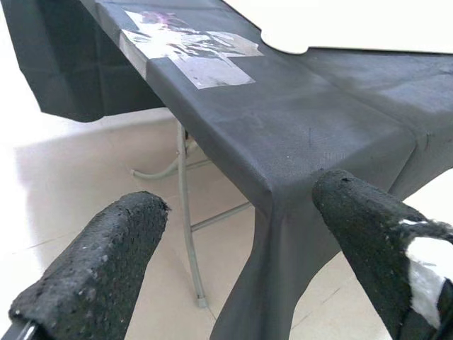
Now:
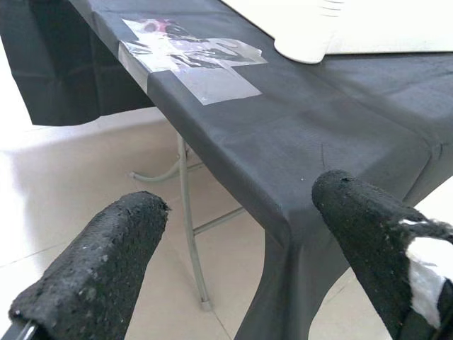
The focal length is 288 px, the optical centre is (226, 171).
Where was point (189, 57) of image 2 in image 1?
[187, 46]
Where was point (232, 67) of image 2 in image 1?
[228, 57]
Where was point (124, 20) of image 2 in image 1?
[126, 12]
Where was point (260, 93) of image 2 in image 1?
[253, 81]
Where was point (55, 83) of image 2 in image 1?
[60, 79]
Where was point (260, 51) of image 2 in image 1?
[256, 45]
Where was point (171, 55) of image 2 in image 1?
[170, 44]
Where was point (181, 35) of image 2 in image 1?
[181, 27]
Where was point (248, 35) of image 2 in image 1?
[245, 30]
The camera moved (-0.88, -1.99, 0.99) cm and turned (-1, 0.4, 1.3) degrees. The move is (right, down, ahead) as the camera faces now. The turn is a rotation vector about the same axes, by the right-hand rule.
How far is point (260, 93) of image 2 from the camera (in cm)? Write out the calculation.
Same point in image 1: (253, 81)
Lens distortion: small
Without the rotation = (253, 81) rotated by (1, -0.4, -1.3) degrees = (249, 75)
Parallax in y = 75 − 93 = -18 px
Pixels from centre = 75 − 171 = -96 px
Depth = (focal length × move down − pixels from centre × move ahead) / parallax = (288 × (-1.99) − (-96) × 0.99) / (-18) = (-573.12 − (-95.04)) / (-18) = -478.08 / (-18) = 26.6 cm
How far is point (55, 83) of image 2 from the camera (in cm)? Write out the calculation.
Same point in image 1: (60, 79)
Lens distortion: small
Without the rotation = (60, 79) rotated by (1, -0.4, -1.3) degrees = (54, 77)
Parallax in y = 77 − 83 = -6 px, too small to triangulate
Depth ≈ 83.7 cm
